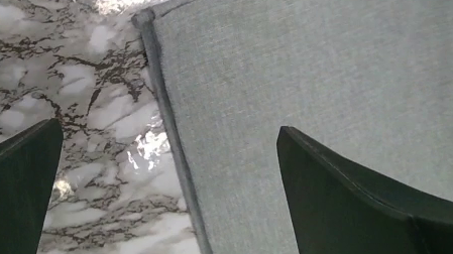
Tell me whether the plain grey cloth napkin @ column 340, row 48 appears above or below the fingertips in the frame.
Above.
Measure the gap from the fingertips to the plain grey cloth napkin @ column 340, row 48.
About 17.9 centimetres.
